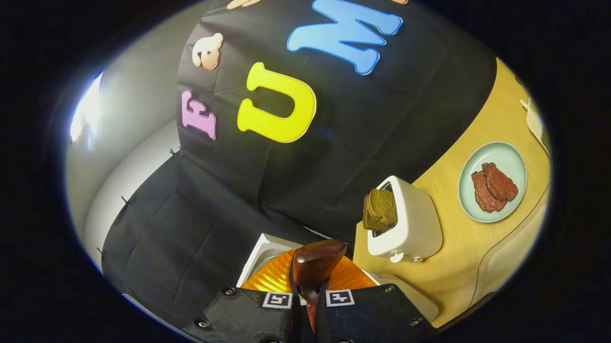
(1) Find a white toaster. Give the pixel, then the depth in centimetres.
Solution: (411,226), 25.4cm
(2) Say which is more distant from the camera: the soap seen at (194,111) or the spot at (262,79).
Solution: soap not visible
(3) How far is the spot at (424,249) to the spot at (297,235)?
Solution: roughly 64.2cm
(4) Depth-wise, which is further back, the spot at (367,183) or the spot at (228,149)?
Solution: the spot at (228,149)
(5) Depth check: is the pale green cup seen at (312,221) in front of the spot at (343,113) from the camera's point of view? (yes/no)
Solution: can't see any pale green cup
